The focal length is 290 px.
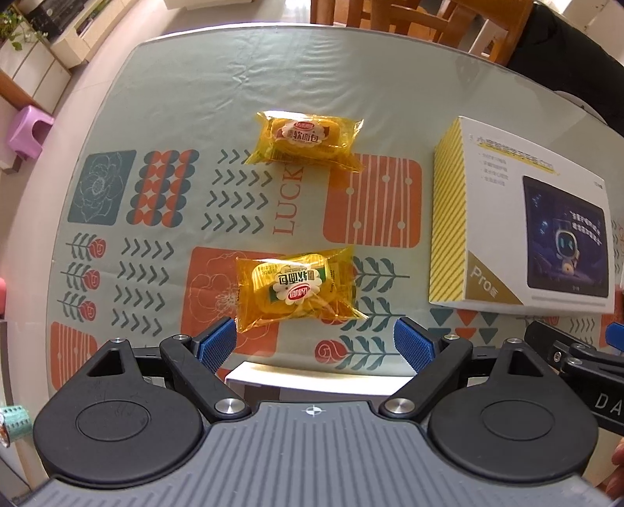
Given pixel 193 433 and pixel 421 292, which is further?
pixel 421 292

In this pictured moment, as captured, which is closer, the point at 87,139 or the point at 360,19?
the point at 87,139

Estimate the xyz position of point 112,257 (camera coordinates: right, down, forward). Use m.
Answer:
(-0.233, 0.008, 0.274)

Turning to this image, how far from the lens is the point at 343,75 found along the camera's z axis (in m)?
0.319

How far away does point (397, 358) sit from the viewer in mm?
260

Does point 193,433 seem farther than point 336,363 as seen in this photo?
No

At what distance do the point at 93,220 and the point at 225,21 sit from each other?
169.0 cm

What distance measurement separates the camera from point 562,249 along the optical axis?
20.8cm

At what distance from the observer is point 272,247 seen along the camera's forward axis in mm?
278

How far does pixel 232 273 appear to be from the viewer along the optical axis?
0.273m

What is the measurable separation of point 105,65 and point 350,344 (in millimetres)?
2194

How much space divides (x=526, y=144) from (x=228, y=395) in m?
0.327

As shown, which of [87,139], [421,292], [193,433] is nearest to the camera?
[193,433]

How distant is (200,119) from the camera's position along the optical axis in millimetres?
306

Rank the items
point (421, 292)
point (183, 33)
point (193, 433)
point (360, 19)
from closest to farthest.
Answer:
point (193, 433), point (421, 292), point (183, 33), point (360, 19)

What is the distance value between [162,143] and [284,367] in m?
0.290

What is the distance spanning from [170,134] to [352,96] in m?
0.225

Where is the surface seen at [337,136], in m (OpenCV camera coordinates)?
(0.022, -0.110, 0.265)

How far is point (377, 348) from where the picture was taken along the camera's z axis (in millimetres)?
262

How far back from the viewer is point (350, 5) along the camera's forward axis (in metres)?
0.562

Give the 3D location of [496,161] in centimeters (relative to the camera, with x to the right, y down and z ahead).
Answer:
(16.8, -8.3, 22.3)

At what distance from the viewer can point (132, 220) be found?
11.11 inches

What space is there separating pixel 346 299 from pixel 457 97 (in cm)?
30.8
